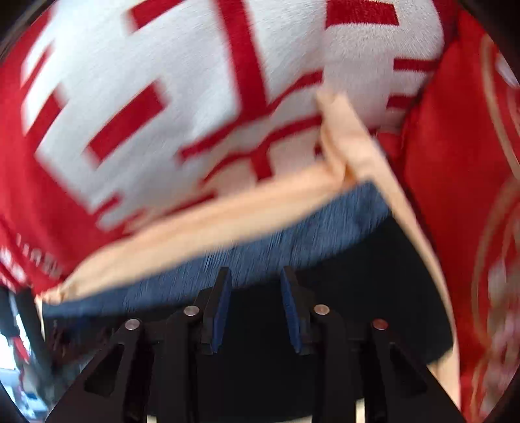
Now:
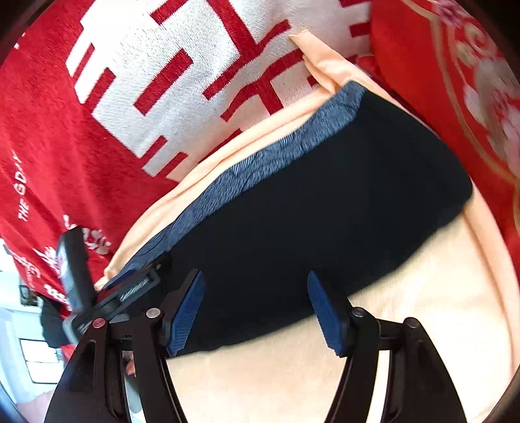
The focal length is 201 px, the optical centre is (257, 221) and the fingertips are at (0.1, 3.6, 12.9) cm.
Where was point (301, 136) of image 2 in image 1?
[292, 238]
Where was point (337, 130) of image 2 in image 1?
[338, 250]
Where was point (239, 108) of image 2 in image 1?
[220, 173]
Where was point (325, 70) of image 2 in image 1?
[345, 153]
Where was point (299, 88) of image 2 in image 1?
[300, 155]
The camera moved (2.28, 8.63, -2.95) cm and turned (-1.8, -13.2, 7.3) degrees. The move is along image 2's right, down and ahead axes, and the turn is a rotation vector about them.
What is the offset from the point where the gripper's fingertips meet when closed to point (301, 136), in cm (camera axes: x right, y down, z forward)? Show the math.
Same point in image 1: (292, 238)
Lens distortion: too large to triangulate
Estimated depth ≈ 16.7 cm
Right of the camera ≈ 4.0 cm
Down from the camera ≈ -7.7 cm
Offset = (right, down, depth) − fingertips = (4.0, -7.7, 16.7) − (0.1, 3.6, 12.9) = (3.9, -11.3, 3.8) cm
Between the fingers? no
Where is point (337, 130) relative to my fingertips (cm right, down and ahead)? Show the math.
Same point in image 1: (338, 250)
Lens distortion: too large to triangulate
Estimated depth ≈ 15.1 cm
Right of the camera ≈ 7.0 cm
Down from the camera ≈ -7.8 cm
Offset = (right, down, depth) − fingertips = (7.0, -7.8, 15.1) − (0.1, 3.6, 12.9) = (6.9, -11.4, 2.2) cm
Between the fingers? no
